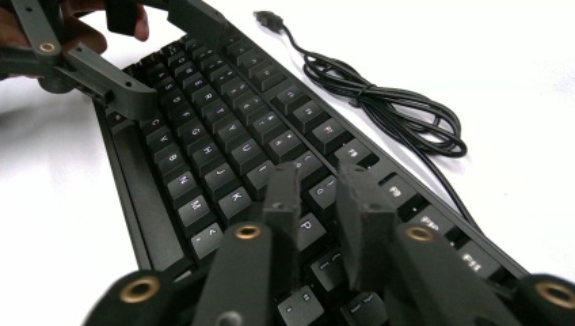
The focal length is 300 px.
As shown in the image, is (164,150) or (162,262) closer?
(162,262)

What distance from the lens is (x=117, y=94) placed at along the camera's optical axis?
151 mm

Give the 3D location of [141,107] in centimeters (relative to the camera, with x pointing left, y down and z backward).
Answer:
(7.8, -2.9, -15.7)

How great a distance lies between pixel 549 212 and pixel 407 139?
0.068 metres

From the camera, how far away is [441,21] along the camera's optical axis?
0.225 m

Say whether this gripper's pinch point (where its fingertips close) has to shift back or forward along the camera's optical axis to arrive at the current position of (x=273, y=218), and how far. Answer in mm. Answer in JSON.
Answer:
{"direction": "back", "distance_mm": 40}

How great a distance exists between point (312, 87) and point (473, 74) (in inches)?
4.07

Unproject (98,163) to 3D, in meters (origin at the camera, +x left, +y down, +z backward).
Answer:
(0.132, 0.000, -0.205)

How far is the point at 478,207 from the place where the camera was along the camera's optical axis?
5.36 inches

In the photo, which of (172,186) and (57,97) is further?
(57,97)

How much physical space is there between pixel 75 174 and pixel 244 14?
8.25 inches

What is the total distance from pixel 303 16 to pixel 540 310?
0.895 feet

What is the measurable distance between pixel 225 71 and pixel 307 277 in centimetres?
15.0

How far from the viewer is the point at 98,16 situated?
0.351 meters

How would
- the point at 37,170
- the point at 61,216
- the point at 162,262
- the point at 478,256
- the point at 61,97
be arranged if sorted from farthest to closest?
1. the point at 61,97
2. the point at 37,170
3. the point at 61,216
4. the point at 162,262
5. the point at 478,256

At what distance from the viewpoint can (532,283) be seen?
0.177 feet

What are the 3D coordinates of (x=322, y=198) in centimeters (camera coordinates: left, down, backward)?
(-1.6, 1.6, -13.3)

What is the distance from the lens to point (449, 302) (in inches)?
1.92

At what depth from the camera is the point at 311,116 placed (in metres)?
0.163

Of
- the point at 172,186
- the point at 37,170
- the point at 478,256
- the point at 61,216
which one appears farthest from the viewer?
the point at 37,170

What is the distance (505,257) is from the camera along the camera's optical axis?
10.5 centimetres

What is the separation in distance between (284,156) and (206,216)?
0.048 meters

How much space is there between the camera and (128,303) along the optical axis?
5.2 centimetres

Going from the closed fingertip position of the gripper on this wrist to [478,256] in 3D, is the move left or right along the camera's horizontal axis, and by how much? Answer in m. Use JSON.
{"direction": "right", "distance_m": 0.060}

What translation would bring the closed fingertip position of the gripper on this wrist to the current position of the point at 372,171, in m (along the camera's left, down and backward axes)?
(-0.032, -0.002, -0.028)

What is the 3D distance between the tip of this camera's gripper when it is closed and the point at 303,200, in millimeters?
32

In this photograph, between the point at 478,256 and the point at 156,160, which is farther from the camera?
the point at 156,160
